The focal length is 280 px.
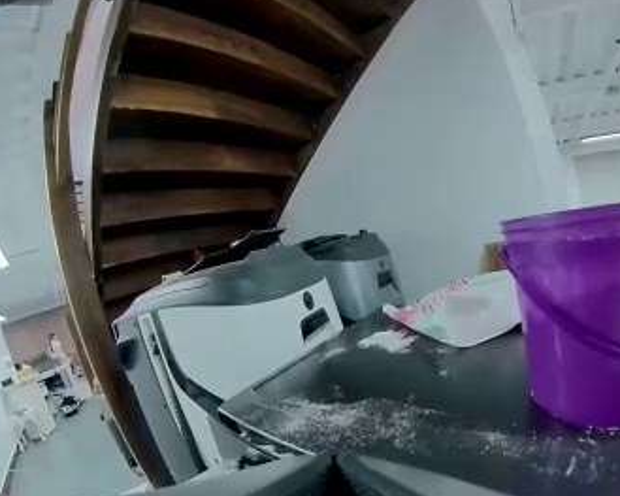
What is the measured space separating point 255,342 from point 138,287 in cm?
138.5

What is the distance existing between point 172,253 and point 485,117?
1.851 meters

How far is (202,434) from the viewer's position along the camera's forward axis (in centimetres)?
62.5

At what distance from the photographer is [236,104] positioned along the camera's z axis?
1.375 m

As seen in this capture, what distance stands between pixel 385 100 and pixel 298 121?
50.5 cm

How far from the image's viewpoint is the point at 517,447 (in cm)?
14.0

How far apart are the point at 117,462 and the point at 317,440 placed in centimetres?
278.7

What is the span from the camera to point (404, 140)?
146.0 cm

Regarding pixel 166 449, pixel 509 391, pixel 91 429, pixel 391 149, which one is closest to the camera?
pixel 509 391

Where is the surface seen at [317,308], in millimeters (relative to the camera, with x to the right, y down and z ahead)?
(20, 171, 799)

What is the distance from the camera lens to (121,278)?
158.0 centimetres

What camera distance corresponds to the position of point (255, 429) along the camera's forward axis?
0.925 ft

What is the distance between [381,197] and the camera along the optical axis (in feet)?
5.136

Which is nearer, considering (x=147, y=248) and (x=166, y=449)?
(x=166, y=449)

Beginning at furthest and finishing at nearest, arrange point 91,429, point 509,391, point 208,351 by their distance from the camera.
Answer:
point 91,429
point 208,351
point 509,391

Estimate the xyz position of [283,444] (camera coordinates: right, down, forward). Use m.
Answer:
(-0.031, 0.192, 0.239)

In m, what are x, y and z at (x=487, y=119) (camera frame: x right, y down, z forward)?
(0.815, -0.652, 1.212)

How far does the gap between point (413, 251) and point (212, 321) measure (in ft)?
3.847

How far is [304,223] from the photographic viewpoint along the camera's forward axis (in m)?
1.931

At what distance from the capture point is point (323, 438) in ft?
0.757

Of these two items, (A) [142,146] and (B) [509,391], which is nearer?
(B) [509,391]

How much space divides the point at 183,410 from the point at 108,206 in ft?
3.567

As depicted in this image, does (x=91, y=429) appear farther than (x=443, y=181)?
Yes
